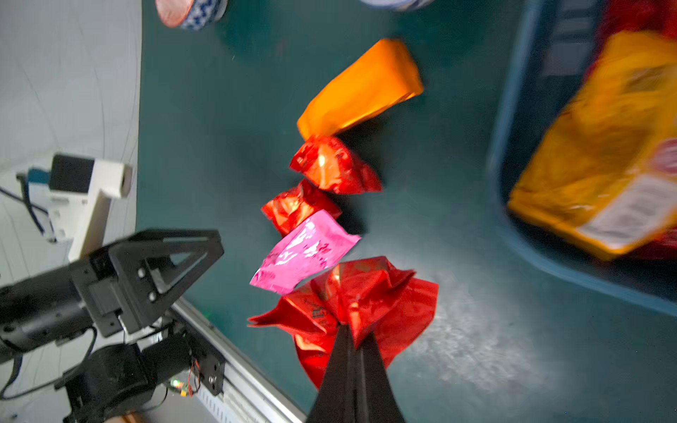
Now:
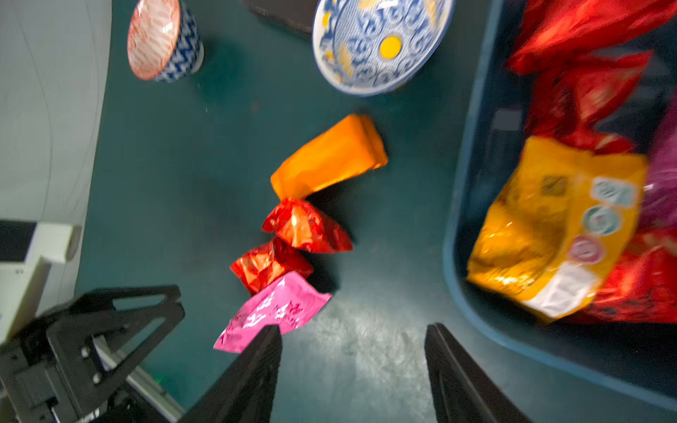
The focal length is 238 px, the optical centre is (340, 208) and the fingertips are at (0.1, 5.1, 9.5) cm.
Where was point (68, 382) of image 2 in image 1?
[129, 296]
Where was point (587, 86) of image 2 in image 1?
out of view
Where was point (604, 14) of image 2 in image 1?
out of view
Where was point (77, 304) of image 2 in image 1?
[134, 237]
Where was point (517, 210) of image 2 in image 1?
[586, 119]
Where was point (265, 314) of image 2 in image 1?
[296, 253]
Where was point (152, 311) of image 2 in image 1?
[195, 245]
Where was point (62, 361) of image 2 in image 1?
[123, 277]
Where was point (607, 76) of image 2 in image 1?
out of view
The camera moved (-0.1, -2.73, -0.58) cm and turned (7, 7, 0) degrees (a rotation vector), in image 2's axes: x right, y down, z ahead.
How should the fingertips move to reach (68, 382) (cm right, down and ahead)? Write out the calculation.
In image 1: (129, 296)
Lens distortion: small, but non-square pixels can throw off triangulation
Depth ~ 16.5 cm
Right of the camera ~ -18.9 cm
Down from the camera ~ 11.3 cm
Offset = (right, down, depth) - fingertips = (-18.9, 11.3, 16.5) - (0.1, 5.1, 9.5) = (-19.0, 6.2, 7.0) cm
Between the fingers? no
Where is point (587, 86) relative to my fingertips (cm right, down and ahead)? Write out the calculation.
In image 1: out of view, so can't triangulate
Depth ~ 15.0 cm
Right of the camera ~ 15.7 cm
Down from the camera ~ -7.2 cm
Offset = (right, down, depth) - fingertips = (15.7, -7.2, 15.0) - (0.1, 5.1, 9.5) = (15.6, -12.3, 5.5) cm
Between the fingers? no
